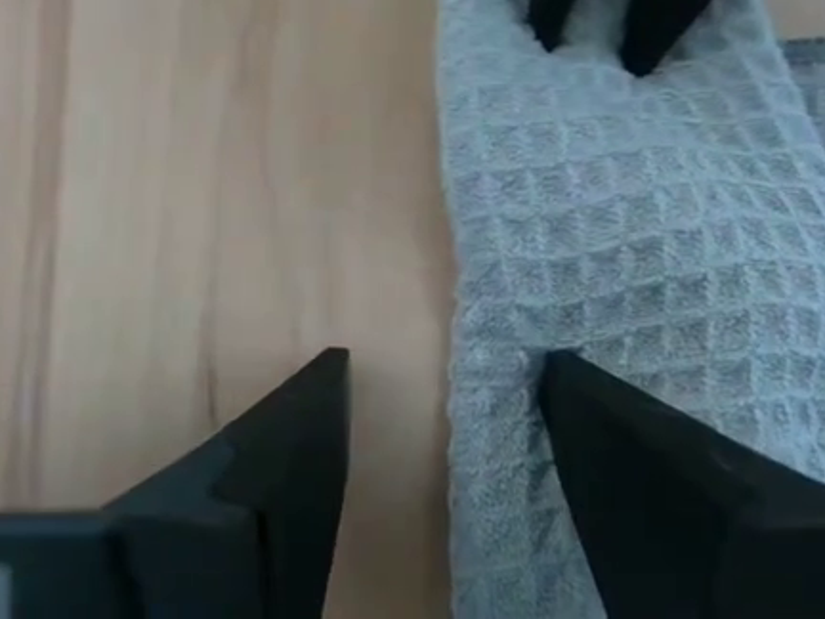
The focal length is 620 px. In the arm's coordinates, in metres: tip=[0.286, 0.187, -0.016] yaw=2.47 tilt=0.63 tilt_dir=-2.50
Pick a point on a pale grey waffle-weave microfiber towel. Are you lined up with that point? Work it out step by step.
Pale grey waffle-weave microfiber towel: at (734, 216)
Going straight down, the gripper lands at: (464, 382)
Gap right in the image ~ 0.045 m
Gap up in the image ~ 0.028 m
Image right, in the arm's axes = (cos(yaw), sin(yaw)) = (cos(2.47), sin(2.47)) = (-0.783, 0.622)
Image up, in the arm's axes = (-sin(yaw), cos(yaw)) = (-0.622, -0.783)
Move = gap right * image right + gap up * image up = 0.045 * (-0.783, 0.622) + 0.028 * (-0.622, -0.783) = (-0.053, 0.006) m
Goal = tip + move = (0.286, 0.187) + (-0.053, 0.006) = (0.233, 0.193) m
Length of the move = sqrt((-0.053)**2 + 0.006**2) = 0.053 m
Lined up (within 0.02 m)? 0.053 >= 0.02, so no
